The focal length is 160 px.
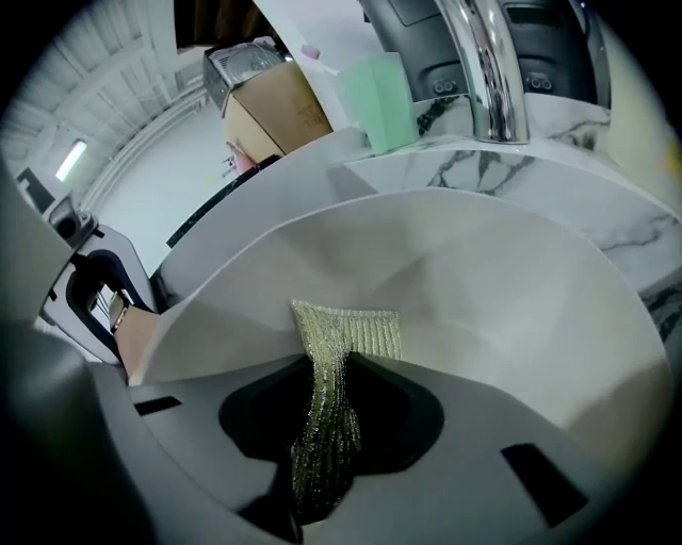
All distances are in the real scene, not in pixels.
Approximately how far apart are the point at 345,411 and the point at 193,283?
0.670 ft

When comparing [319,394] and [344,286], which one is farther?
[344,286]

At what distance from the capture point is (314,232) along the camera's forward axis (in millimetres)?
114

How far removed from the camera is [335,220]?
0.11 m

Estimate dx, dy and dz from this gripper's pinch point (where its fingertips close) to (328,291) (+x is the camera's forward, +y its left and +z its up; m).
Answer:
(0.023, 0.001, 0.039)

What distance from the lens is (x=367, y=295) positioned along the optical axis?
0.14 metres

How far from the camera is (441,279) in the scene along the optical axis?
0.401 ft

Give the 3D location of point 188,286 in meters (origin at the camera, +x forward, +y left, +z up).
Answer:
(0.150, 0.178, -0.016)

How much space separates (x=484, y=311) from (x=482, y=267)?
3.5cm

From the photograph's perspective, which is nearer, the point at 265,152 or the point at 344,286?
the point at 344,286

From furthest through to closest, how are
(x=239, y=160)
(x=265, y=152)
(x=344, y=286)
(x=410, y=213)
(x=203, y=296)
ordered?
(x=239, y=160) → (x=265, y=152) → (x=344, y=286) → (x=410, y=213) → (x=203, y=296)

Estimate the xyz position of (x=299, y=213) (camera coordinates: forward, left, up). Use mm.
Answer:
(207, 52, 81)

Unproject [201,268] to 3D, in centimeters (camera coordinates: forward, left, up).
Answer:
(15.4, 15.8, 0.6)

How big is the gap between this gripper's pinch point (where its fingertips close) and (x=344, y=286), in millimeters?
51

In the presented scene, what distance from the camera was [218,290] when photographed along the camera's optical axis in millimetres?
91

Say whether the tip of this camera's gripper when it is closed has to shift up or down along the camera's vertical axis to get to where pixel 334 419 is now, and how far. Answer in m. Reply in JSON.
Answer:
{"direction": "down", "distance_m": 0.047}

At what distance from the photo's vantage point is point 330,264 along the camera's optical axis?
0.411 feet

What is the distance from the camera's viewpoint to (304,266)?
0.392 ft

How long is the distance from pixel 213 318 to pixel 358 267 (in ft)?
0.37

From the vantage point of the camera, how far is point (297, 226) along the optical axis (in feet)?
0.36

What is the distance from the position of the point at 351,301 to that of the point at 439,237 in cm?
8.9

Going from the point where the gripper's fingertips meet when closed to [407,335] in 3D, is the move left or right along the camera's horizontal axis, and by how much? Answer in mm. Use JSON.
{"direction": "right", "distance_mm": 70}

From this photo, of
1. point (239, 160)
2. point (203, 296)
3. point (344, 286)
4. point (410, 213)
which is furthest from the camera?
point (239, 160)

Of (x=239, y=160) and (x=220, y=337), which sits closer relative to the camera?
(x=220, y=337)

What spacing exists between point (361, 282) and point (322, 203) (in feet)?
0.48

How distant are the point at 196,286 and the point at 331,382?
0.18 m

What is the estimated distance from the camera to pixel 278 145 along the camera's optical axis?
461mm
